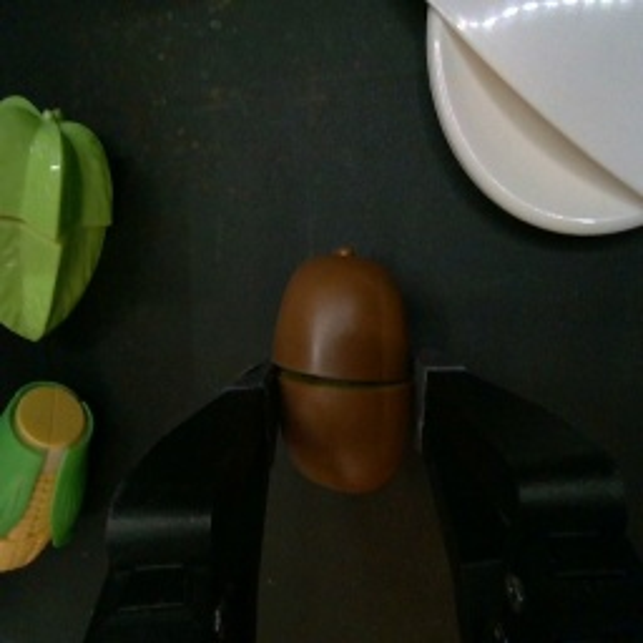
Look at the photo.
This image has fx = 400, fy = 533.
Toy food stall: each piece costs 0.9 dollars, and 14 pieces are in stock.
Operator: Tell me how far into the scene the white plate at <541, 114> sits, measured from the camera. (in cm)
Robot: 13.6 centimetres.
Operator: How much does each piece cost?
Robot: 0.9 dollars.
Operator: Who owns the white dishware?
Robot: Can't tell from the photo.
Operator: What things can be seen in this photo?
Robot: A brown toy fruit between black gripper fingers, a green toy fruit or vegetable, a toy corn cob, and glossy white dishware on a dark surface.
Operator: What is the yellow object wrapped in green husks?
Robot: A toy corn cob.
